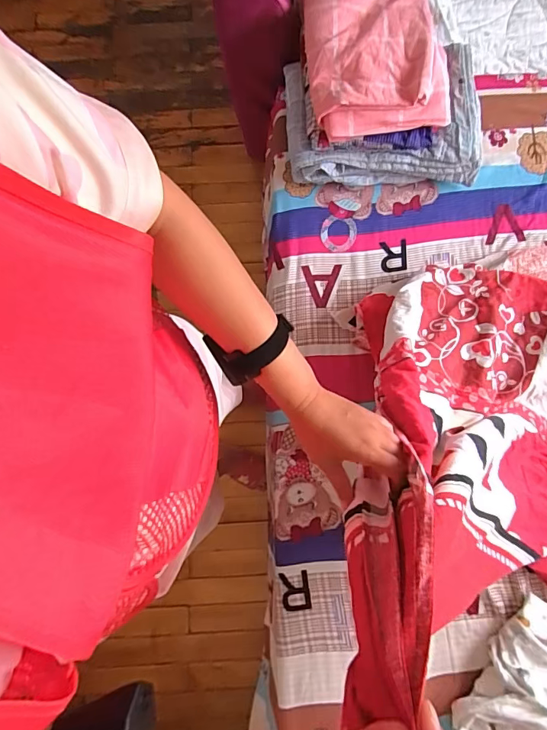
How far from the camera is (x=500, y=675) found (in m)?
0.85

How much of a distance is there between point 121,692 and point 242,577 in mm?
1093

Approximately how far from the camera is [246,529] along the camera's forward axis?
139.0cm

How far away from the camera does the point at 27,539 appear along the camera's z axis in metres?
0.21

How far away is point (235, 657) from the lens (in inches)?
53.60

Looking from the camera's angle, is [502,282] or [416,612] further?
[502,282]

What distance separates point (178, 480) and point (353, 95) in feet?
2.58

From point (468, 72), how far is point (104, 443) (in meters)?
1.07

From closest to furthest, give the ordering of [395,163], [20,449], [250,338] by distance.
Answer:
[20,449]
[250,338]
[395,163]

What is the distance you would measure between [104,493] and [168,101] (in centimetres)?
166.8

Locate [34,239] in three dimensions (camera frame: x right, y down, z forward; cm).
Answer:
(-10.0, -5.6, 19.3)

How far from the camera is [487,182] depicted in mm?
967

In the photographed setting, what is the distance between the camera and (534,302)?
84.5cm

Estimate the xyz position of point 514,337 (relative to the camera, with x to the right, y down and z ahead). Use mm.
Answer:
(497, -64, 846)

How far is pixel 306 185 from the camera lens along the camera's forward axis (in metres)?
1.01

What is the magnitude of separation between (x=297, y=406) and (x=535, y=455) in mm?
655

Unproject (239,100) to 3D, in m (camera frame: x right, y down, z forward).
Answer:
(-0.091, -0.769, 1.198)

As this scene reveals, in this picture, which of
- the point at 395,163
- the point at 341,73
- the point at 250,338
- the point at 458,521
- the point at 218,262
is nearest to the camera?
the point at 218,262

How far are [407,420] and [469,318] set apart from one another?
1.388 feet

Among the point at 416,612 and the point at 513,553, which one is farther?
the point at 513,553

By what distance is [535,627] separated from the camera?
85.1cm

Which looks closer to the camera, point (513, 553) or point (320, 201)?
point (513, 553)

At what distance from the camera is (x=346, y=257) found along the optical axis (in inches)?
38.93
